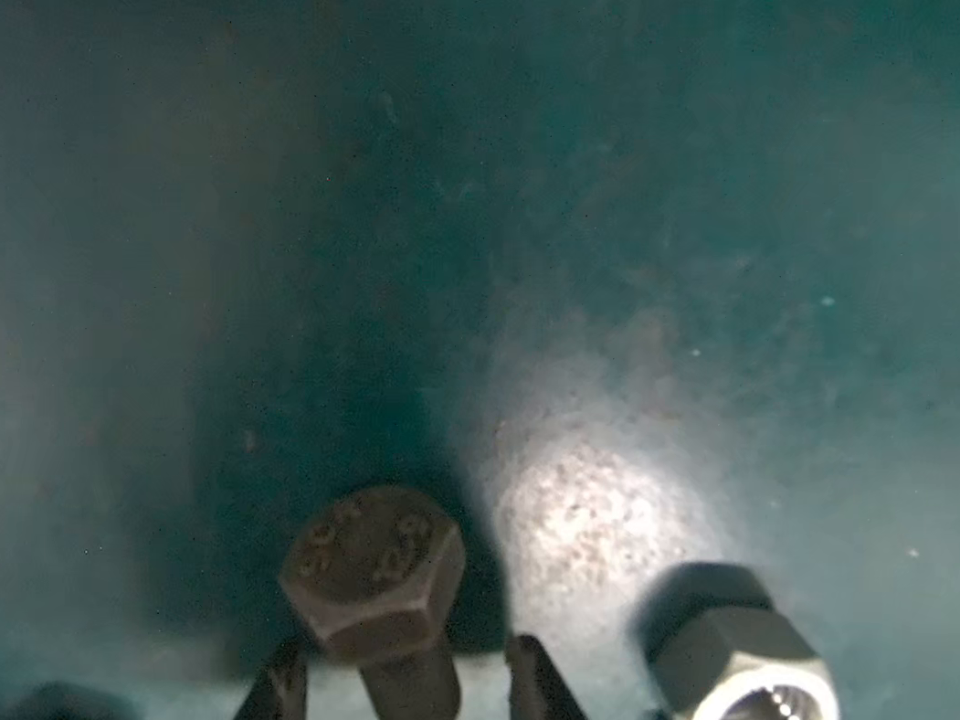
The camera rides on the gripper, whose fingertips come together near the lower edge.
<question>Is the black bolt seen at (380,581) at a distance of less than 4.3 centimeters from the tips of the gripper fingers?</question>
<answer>yes</answer>
